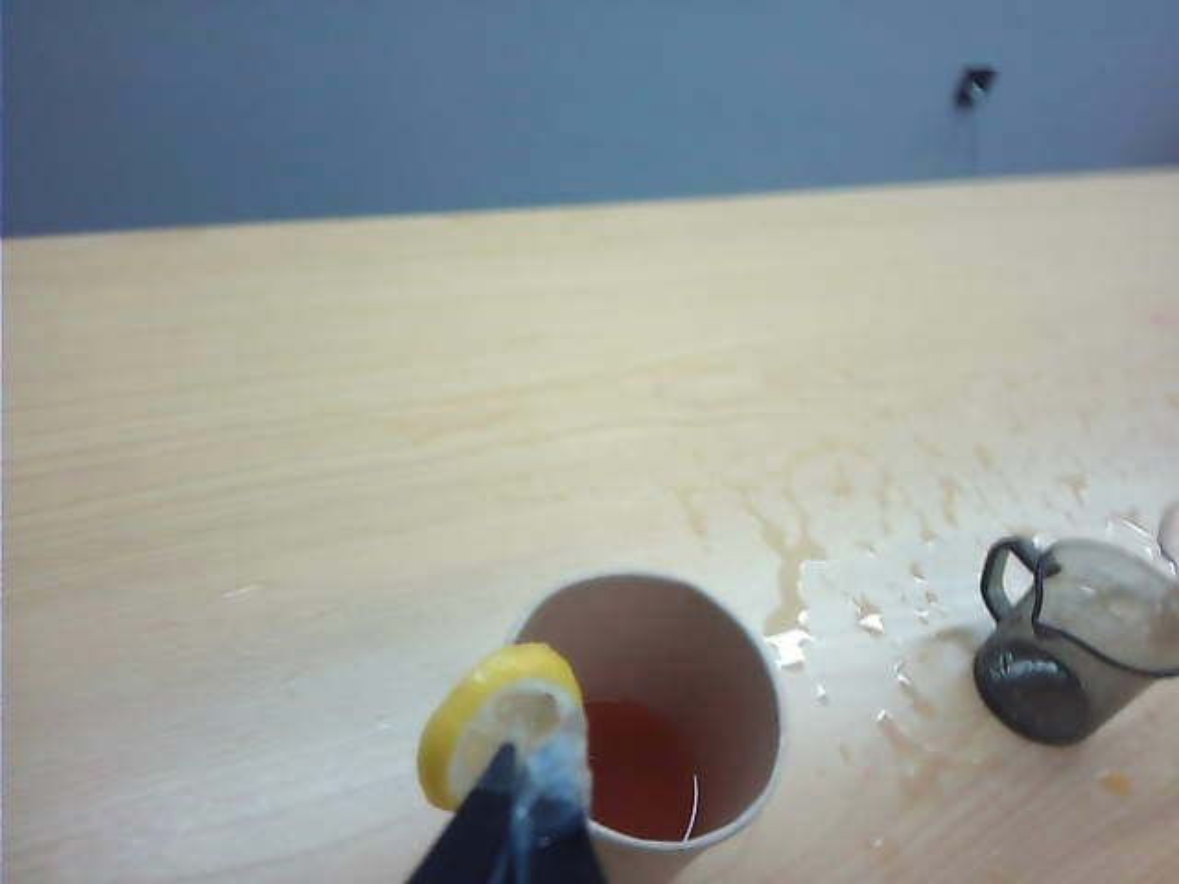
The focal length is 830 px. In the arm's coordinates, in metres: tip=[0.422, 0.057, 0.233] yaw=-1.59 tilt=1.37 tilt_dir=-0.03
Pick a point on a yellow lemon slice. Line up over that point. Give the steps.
Yellow lemon slice: at (518, 698)
Where the gripper would land: below the picture
Gap right in the picture ≈ -0.006 m
Gap up in the picture ≈ 0.063 m
Picture right, in the arm's axes = (cos(yaw), sin(yaw)) = (cos(-1.59), sin(-1.59)) = (-0.019, -1.000)
Picture up, in the arm's axes = (-sin(yaw), cos(yaw)) = (1.000, -0.019)
Move = gap right × picture right + gap up × picture up = -0.006 × (-0.019, -1.000) + 0.063 × (1.000, -0.019) = (0.063, 0.005) m
Target = tip + move = (0.422, 0.057) + (0.063, 0.005) = (0.485, 0.062) m
Length of the move = √(0.063² + 0.005²) = 0.063 m
Already lined up (within 0.02 m)? 0.063 ≥ 0.02, so no
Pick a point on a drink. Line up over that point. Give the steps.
Drink: at (645, 772)
Where the gripper would land: below the picture
Gap right in the picture ≈ 0.031 m
Gap up in the picture ≈ 0.084 m
Picture right, in the arm's axes = (cos(yaw), sin(yaw)) = (cos(-1.59), sin(-1.59)) = (-0.019, -1.000)
Picture up, in the arm's axes = (-sin(yaw), cos(yaw)) = (1.000, -0.019)
Move = gap right × picture right + gap up × picture up = 0.031 × (-0.019, -1.000) + 0.084 × (1.000, -0.019) = (0.083, -0.033) m
Target = tip + move = (0.422, 0.057) + (0.083, -0.033) = (0.505, 0.024) m
Length of the move = √(0.083² + (-0.033)²) = 0.089 m
Already lined up (within 0.02 m)? 0.089 ≥ 0.02, so no
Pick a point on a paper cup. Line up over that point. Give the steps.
Paper cup: at (649, 639)
Where the gripper would land: below the picture
Gap right in the picture ≈ 0.028 m
Gap up in the picture ≈ 0.103 m
Picture right, in the arm's axes = (cos(yaw), sin(yaw)) = (cos(-1.59), sin(-1.59)) = (-0.019, -1.000)
Picture up, in the arm's axes = (-sin(yaw), cos(yaw)) = (1.000, -0.019)
Move = gap right × picture right + gap up × picture up = 0.028 × (-0.019, -1.000) + 0.103 × (1.000, -0.019) = (0.102, -0.030) m
Target = tip + move = (0.422, 0.057) + (0.102, -0.030) = (0.524, 0.027) m
Length of the move = √(0.102² + (-0.030)²) = 0.106 m
Already lined up (within 0.02 m)? 0.106 ≥ 0.02, so no
